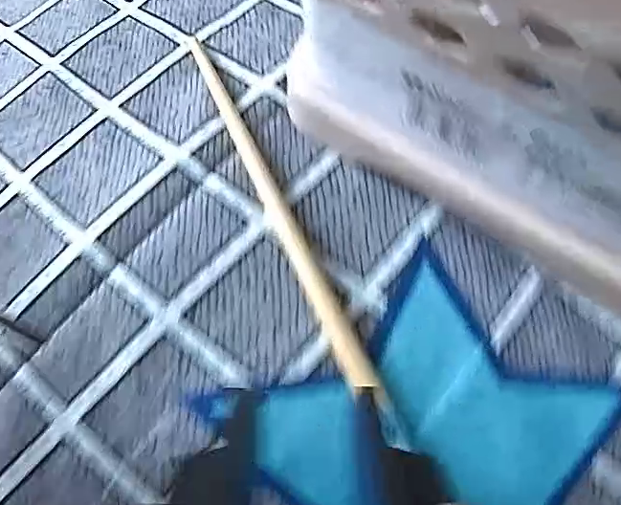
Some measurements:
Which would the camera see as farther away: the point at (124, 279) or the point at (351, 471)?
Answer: the point at (124, 279)
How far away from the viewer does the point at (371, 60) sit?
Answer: 15.5 centimetres
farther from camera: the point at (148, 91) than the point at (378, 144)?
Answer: yes
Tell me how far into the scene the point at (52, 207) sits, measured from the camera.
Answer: 18.4 centimetres
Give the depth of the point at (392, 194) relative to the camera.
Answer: 18.7 centimetres
